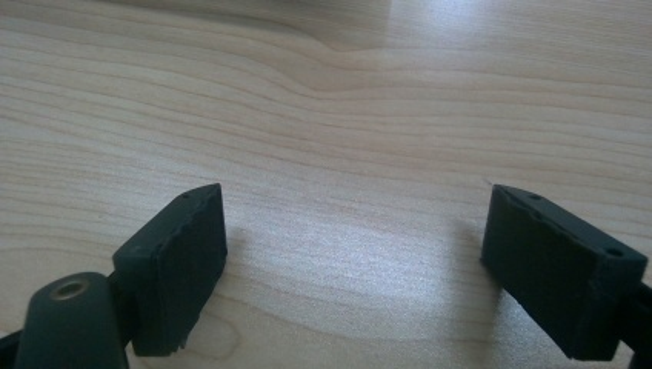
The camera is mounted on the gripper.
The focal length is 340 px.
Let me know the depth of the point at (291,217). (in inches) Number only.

4.3

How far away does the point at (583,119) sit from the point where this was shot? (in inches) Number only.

5.1

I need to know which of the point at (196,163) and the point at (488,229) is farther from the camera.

point at (196,163)

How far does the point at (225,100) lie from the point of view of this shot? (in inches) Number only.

5.3

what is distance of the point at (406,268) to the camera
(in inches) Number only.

4.0

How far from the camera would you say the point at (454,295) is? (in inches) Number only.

3.8

